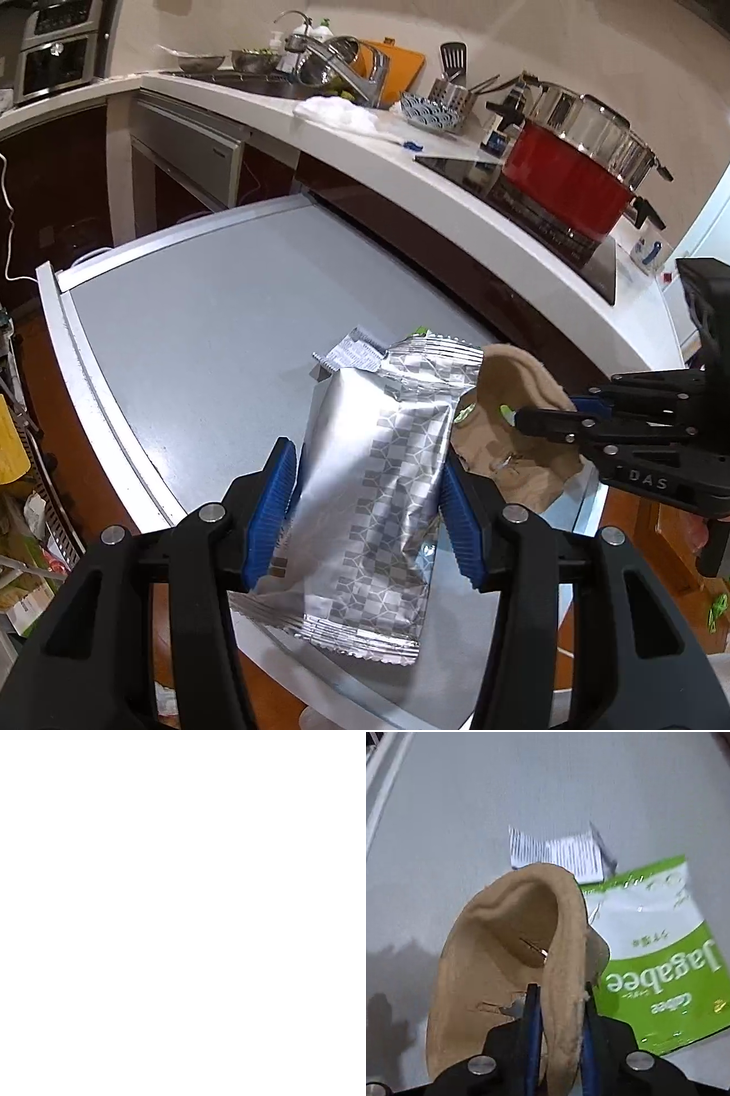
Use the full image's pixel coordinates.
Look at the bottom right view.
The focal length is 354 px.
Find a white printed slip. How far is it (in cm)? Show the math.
Pixel: (557, 853)
Edges: (509, 858), (610, 852)
Span in pixels = √((610 - 509)² + (858 - 852)²) = 101 px
Real span ≈ 7.1 cm
Distance from the camera = focal length · real span / span in pixels = 354 · 7.1 / 101 = 24.9 cm
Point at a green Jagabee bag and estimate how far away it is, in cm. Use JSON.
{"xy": [661, 950], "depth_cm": 20.1}
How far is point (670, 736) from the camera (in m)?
0.324
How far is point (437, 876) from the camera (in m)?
0.263
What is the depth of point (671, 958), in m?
0.198
